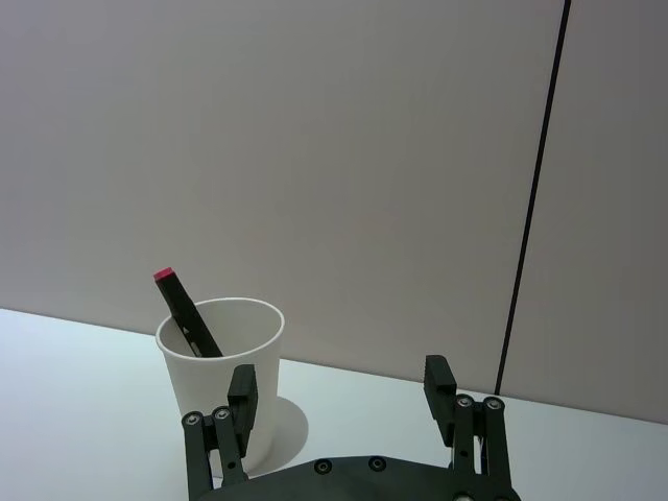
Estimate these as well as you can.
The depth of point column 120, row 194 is 44.1 centimeters.
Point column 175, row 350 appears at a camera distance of 29.5 centimeters.
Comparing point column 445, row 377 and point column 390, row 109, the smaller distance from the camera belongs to point column 445, row 377.
